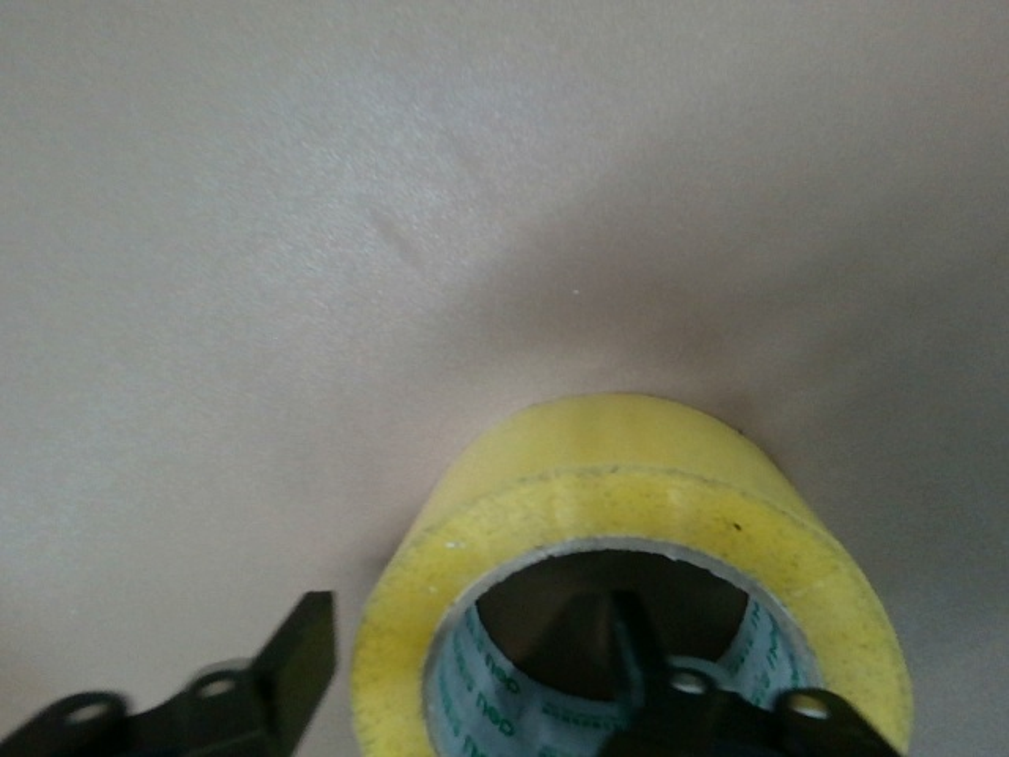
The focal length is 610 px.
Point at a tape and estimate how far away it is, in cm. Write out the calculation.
Position in the image: (607, 481)
Edges: (381, 579), (859, 570)
Size in pixels = √((859 - 381)² + (579 - 570)²) = 478 px
Actual size ≈ 8.8 cm
Depth = focal length × actual size / size in pixels = 610 × 8.8 / 478 = 11.2 cm
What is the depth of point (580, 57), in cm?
13.5
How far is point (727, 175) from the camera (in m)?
0.14
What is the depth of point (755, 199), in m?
0.14
